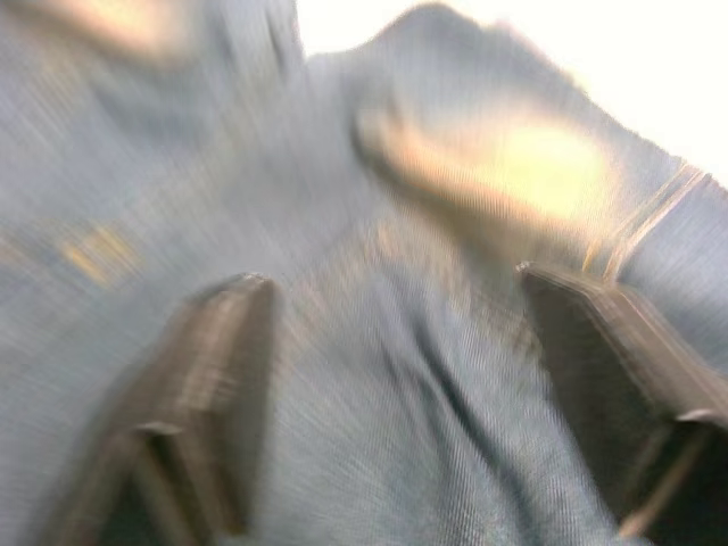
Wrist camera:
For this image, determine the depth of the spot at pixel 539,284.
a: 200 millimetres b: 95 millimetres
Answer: b
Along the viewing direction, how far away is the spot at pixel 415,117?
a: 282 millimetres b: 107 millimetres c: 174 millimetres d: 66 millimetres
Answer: a
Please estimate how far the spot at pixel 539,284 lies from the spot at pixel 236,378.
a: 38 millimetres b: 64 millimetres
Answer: b
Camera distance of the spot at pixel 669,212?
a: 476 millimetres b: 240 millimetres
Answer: b
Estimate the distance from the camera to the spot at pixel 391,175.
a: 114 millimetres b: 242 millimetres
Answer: b
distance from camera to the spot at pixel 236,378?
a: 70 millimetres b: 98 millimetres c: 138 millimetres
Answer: a
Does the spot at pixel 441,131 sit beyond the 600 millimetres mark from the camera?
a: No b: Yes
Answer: a
